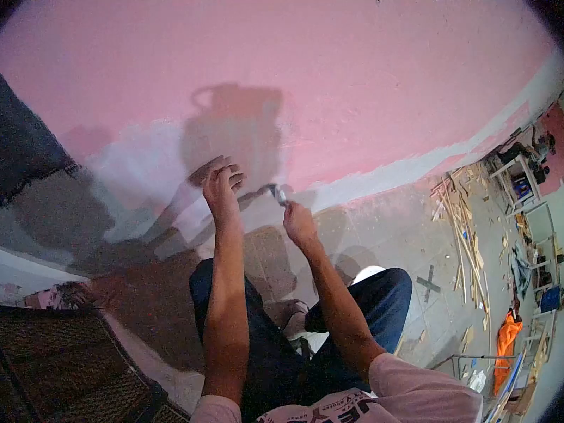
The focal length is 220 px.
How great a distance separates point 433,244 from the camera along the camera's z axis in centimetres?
145.2

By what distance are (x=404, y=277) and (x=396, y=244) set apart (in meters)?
0.858

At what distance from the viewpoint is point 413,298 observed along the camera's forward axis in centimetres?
122.2

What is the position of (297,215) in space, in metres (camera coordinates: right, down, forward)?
(0.036, 0.010, 0.505)

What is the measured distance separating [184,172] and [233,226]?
18.6cm

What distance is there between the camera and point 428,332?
1.113m

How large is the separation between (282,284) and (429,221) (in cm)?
138.7

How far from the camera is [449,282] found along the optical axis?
136.7cm

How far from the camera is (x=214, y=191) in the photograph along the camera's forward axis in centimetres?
38.0

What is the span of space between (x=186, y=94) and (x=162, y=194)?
298mm

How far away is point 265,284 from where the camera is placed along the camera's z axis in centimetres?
105.3

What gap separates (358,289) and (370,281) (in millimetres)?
50

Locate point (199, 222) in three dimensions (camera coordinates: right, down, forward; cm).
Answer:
(-30.1, 4.0, 75.5)

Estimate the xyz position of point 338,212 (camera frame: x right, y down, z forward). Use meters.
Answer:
(0.352, 0.004, 1.309)

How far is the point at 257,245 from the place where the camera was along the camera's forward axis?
113.4cm

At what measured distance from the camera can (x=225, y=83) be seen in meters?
0.273

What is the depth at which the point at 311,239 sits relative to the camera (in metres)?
0.470
